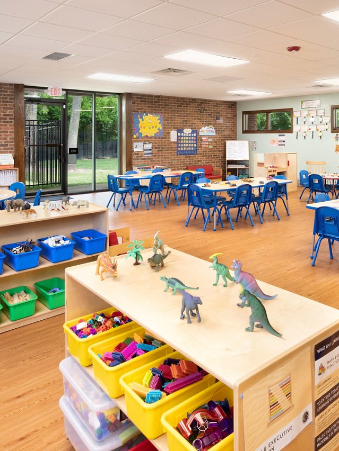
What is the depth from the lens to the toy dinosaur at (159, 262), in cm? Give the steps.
Edge pixels: (150, 266), (170, 252)
Physical size parallel to the image plane: about 12.6 cm
Size in pixels = sqrt((170 - 150)^2 + (266 - 252)^2) = 24 px
Focal length: about 420 px
Distance from the camera = focal length * physical size / size in pixels = 420 * 12.6 / 24 = 220.5 cm
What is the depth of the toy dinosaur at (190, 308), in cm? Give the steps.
Edge pixels: (187, 292), (187, 323)
Physical size parallel to the image plane: about 11.3 cm
Size in pixels = 323 - 292 = 31 px
Distance from the camera = focal length * physical size / size in pixels = 420 * 11.3 / 31 = 153.1 cm
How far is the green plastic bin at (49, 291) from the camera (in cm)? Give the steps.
Edge pixels: (52, 277), (52, 309)
Physical size parallel to the image plane: about 27.4 cm
Size in pixels = 309 - 277 = 32 px
Distance from the camera = focal length * physical size / size in pixels = 420 * 27.4 / 32 = 359.6 cm
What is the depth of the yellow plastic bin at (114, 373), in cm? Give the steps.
Edge pixels: (96, 382), (151, 335)
Physical size parallel to the image plane: about 29.4 cm
Size in pixels = sqrt((151 - 96)^2 + (382 - 335)^2) = 72 px
Distance from the camera = focal length * physical size / size in pixels = 420 * 29.4 / 72 = 171.5 cm
